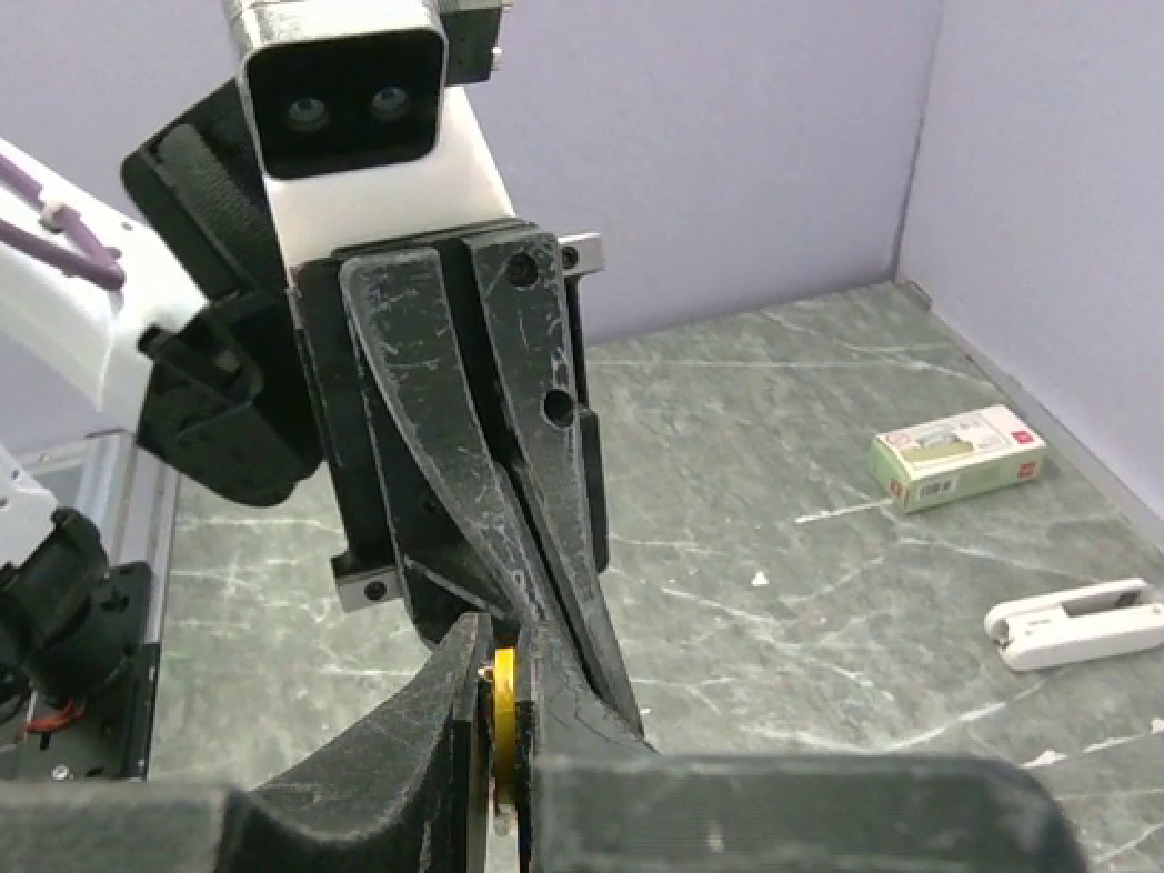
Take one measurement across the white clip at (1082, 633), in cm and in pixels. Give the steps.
Actual size ~ 4.5 cm
Edge pixels: (1074, 588), (1088, 660)
Size in pixels = sqrt((1088 - 1074)**2 + (660 - 588)**2) = 73 px
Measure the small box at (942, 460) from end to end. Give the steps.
Actual size ~ 11.9 cm
Edge pixels: (877, 477), (1039, 437)
Size in pixels = sqrt((1039 - 877)**2 + (477 - 437)**2) = 167 px
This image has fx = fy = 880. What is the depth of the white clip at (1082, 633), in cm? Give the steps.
Depth = focal length * actual size / size in pixels = 880 * 4.5 / 73 = 54.2 cm
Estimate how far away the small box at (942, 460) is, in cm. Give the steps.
Depth = focal length * actual size / size in pixels = 880 * 11.9 / 167 = 62.7 cm
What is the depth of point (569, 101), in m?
0.711
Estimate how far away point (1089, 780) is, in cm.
49.5
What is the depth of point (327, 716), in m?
0.582
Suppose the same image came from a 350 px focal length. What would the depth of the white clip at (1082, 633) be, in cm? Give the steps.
Depth = focal length * actual size / size in pixels = 350 * 4.5 / 73 = 21.6 cm
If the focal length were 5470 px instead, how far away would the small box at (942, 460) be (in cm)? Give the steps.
Depth = focal length * actual size / size in pixels = 5470 * 11.9 / 167 = 389.8 cm
